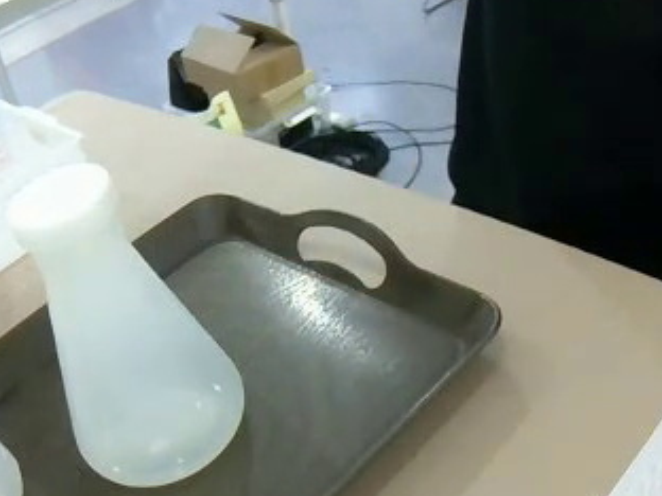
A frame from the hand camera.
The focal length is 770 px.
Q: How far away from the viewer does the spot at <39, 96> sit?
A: Measured from the camera, the spot at <39, 96> is 357 centimeters away.
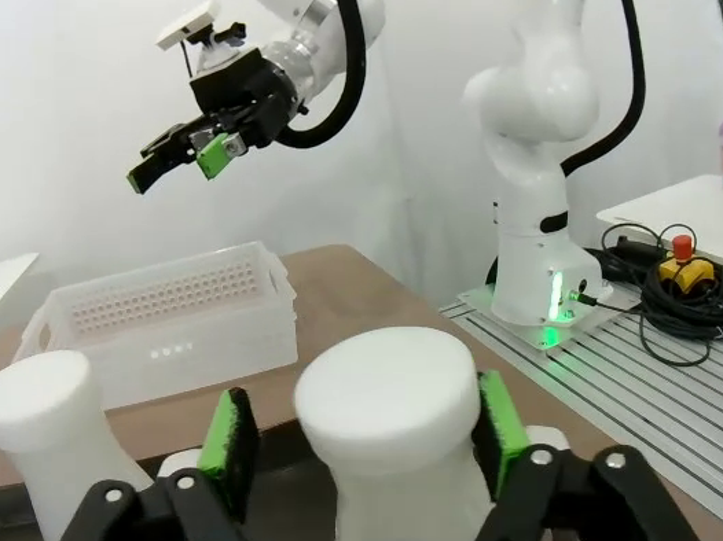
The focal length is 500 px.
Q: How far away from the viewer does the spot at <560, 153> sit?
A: Measured from the camera, the spot at <560, 153> is 72 centimeters away.
